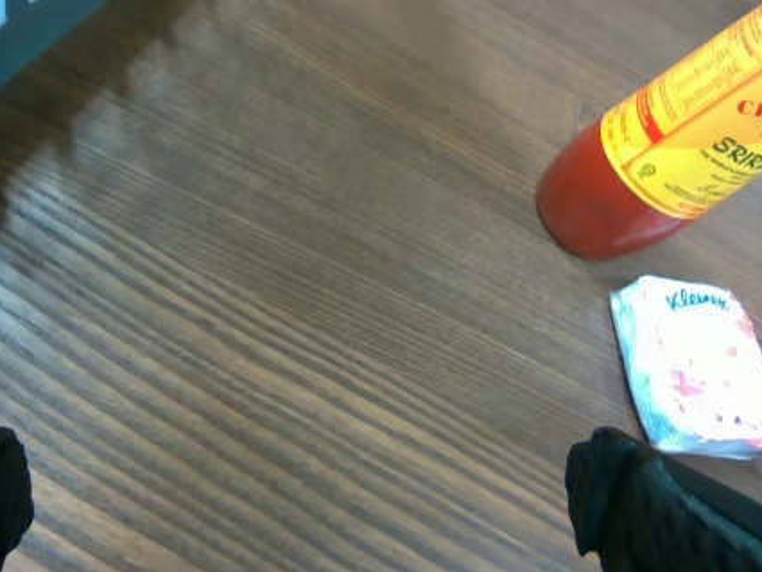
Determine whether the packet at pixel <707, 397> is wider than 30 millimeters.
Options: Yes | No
Yes
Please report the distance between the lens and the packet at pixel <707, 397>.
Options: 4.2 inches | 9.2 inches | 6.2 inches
9.2 inches
